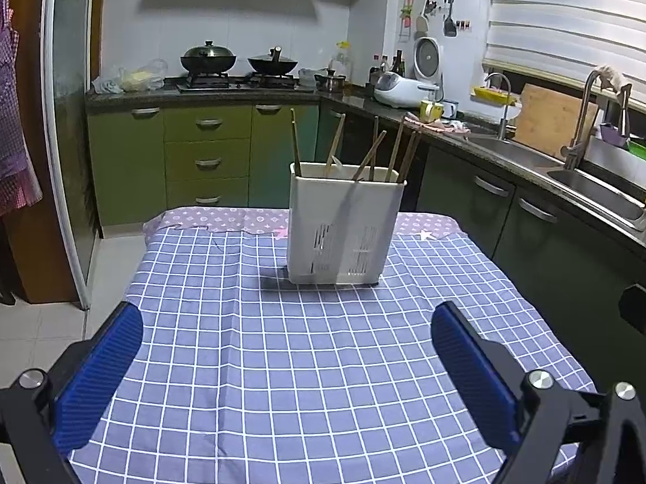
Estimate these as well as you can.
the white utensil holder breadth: 14 cm
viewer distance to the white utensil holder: 44 cm
